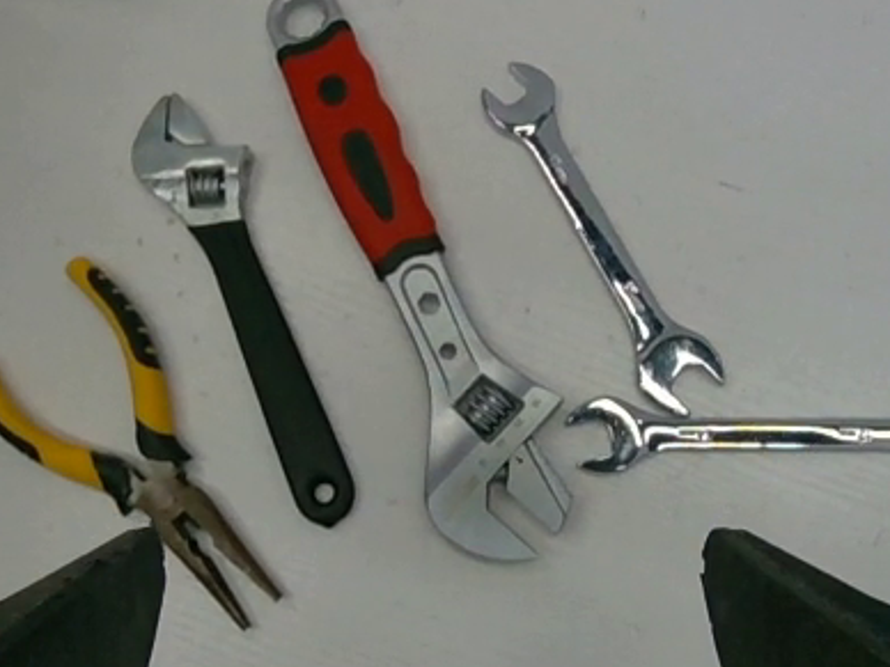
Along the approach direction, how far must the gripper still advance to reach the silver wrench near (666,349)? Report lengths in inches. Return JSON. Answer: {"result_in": 6.5}
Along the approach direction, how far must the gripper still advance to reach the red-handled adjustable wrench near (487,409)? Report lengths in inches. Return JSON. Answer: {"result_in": 5.7}
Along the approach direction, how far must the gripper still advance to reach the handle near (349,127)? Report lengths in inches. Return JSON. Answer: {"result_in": 9.5}
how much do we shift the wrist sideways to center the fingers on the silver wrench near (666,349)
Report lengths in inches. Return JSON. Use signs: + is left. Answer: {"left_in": -3.5}
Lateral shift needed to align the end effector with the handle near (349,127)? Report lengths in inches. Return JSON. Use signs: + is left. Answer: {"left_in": 1.2}
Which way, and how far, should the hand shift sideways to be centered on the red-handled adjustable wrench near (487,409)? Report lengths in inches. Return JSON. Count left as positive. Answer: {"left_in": -0.8}
